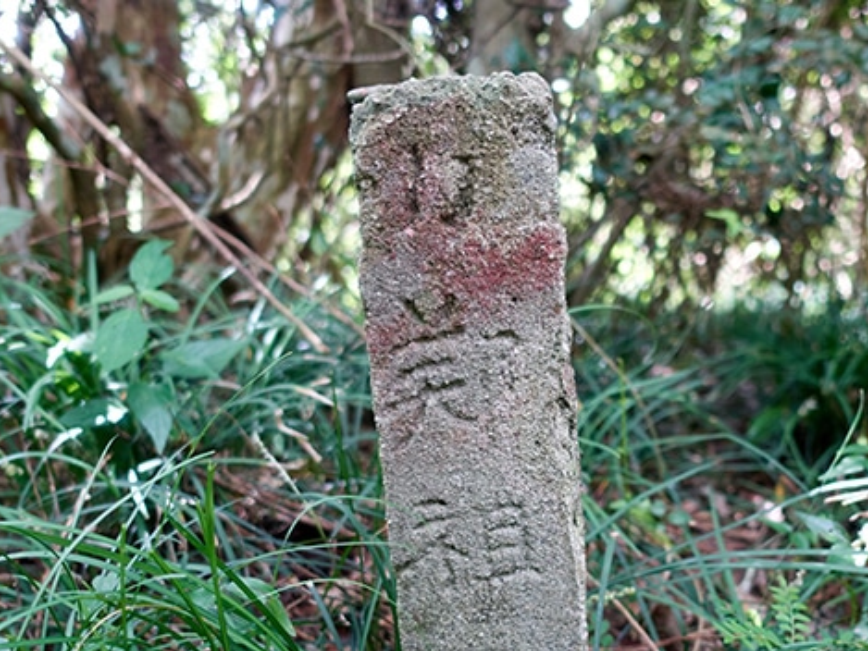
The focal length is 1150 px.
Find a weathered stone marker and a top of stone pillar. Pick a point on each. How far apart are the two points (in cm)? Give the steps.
Weathered stone marker: pixel (480, 435), depth: about 83.7 cm
Top of stone pillar: pixel (463, 141), depth: about 79.8 cm
Difference across the image: about 20.4 cm
Depth difference = 83.7 - 79.8 = 3.9 cm
Total distance = sqrt(difference across the image^2 + depth difference^2) = sqrt(20.4^2 + 3.9^2) = 20.8 cm
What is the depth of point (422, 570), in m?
0.867
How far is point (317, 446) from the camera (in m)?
1.381
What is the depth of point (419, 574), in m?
0.869
